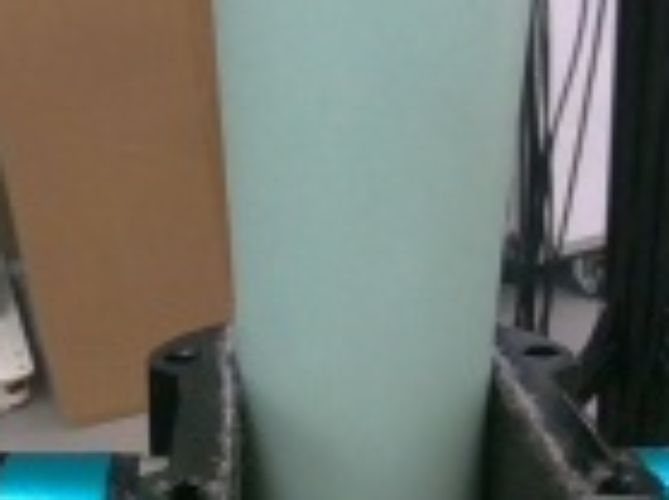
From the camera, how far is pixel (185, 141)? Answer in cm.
~177.8 cm
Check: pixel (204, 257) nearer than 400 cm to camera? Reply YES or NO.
YES
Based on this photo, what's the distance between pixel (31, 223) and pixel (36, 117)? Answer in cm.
~18.0 cm
